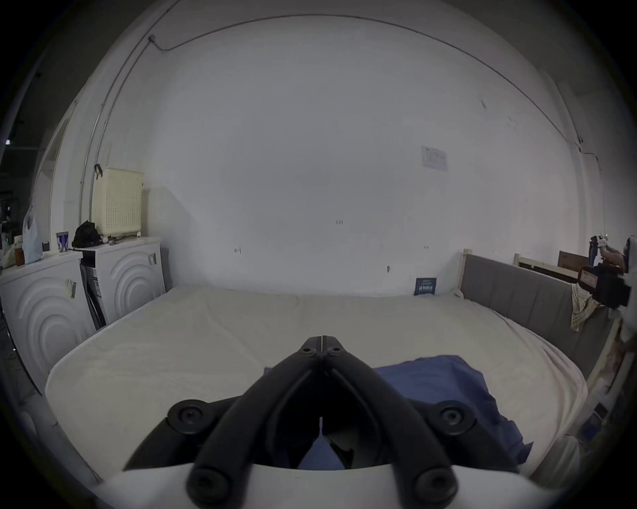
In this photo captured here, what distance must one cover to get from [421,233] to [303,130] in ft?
3.388

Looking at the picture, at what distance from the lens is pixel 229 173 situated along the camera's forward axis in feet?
3.555

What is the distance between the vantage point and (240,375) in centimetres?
44.5

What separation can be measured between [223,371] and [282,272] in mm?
776

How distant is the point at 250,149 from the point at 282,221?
54.0 cm

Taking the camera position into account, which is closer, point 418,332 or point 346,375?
point 346,375

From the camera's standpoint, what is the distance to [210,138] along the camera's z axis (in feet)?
3.397

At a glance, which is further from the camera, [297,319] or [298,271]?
[298,271]

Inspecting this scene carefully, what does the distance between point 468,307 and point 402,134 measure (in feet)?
3.907

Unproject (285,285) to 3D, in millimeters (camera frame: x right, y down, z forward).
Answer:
(-213, 198, 1196)

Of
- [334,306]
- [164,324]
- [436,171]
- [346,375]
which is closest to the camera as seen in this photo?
[346,375]

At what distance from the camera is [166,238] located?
1153mm

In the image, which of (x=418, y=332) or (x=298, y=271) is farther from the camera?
(x=298, y=271)

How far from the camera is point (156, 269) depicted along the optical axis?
0.988 meters

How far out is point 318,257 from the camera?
116.8cm

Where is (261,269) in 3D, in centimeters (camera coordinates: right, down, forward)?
(-36.7, 9.1, 118.1)

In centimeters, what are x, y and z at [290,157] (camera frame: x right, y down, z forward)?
(-17.5, -60.6, 107.1)

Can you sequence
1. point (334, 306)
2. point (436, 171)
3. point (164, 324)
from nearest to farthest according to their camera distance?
point (164, 324)
point (334, 306)
point (436, 171)

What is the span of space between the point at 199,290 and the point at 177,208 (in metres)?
0.644

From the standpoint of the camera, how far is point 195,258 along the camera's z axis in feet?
3.851

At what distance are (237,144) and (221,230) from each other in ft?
1.943

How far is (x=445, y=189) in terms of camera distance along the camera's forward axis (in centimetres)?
109.5

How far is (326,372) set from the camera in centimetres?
8.6
